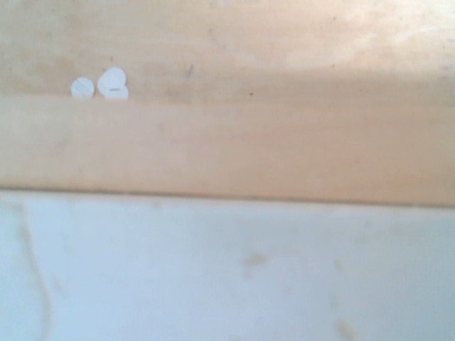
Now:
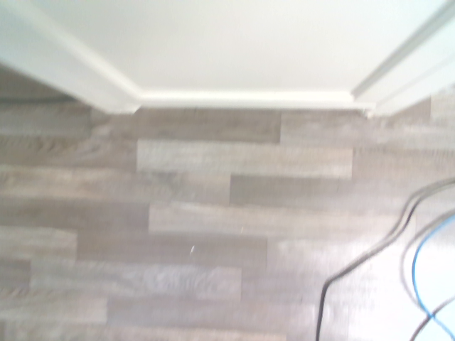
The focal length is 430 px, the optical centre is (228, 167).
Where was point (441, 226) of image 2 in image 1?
out of view
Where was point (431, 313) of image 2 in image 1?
out of view
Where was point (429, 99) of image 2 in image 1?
out of view
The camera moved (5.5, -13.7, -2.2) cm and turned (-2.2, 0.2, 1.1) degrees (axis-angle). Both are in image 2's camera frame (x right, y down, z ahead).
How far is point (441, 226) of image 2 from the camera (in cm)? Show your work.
In image 1: out of view, so can't triangulate
Depth ≈ 88.0 cm
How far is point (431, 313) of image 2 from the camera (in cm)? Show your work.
In image 1: out of view, so can't triangulate
Depth ≈ 88.1 cm
